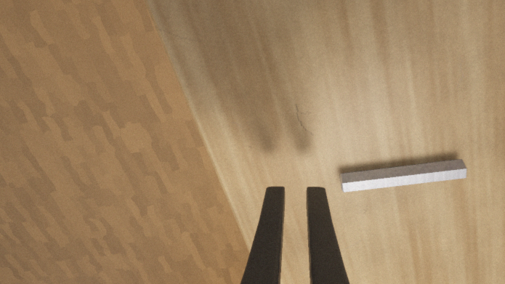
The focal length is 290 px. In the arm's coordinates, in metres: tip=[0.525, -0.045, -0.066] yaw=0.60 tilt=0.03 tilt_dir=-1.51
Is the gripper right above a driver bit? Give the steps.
Driver bit: at (403, 175)
Spot straight below the gripper: (296, 163)
Gap right in the picture ≈ 0.040 m
Gap up in the picture ≈ 0.000 m
Picture right, in the arm's axes = (cos(yaw), sin(yaw)) = (cos(0.60), sin(0.60)) = (0.825, 0.565)
Picture up, in the arm's axes = (-sin(yaw), cos(yaw)) = (-0.565, 0.825)
Move = gap right × picture right + gap up × picture up = 0.040 × (0.825, 0.565) + 0.000 × (-0.565, 0.825) = (0.033, 0.023) m
Goal = tip + move = (0.525, -0.045) + (0.033, 0.023) = (0.558, -0.022) m
Distance to move = √(0.033² + 0.023²) = 0.040 m
Lined up (within 0.02 m)? 0.040 ≥ 0.02, so no
